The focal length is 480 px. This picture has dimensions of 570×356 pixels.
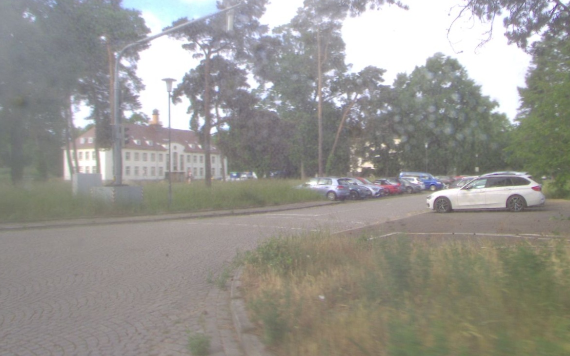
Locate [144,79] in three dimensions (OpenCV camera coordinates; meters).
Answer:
(-16.56, -11.24, 57.83)

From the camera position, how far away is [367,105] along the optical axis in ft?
255

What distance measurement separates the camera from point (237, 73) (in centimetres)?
3527

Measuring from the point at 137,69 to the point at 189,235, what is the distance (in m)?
50.8

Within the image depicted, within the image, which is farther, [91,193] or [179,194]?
[179,194]

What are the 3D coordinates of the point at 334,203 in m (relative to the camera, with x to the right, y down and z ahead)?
(2.80, 1.36, 27.04)

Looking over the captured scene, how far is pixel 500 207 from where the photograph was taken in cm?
1818

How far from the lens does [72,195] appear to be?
19.0 meters

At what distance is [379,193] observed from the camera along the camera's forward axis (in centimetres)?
3425

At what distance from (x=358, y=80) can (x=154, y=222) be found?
65850 millimetres

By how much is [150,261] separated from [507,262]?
5.95m

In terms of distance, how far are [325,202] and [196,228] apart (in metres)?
13.5

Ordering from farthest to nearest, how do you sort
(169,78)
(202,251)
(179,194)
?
(179,194) > (169,78) > (202,251)

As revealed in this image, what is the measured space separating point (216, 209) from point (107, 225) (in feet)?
20.2

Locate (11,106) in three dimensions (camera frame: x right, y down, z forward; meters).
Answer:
(-12.11, -3.06, 22.14)

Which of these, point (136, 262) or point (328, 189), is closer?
point (136, 262)

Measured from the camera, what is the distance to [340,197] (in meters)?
30.3

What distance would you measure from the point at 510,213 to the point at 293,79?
2475 inches

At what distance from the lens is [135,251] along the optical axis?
9.85 m

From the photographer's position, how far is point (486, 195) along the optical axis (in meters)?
18.4

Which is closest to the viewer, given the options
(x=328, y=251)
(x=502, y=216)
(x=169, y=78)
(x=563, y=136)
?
(x=328, y=251)

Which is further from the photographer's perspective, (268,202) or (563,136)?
(563,136)

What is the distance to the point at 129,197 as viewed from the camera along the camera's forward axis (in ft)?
63.9
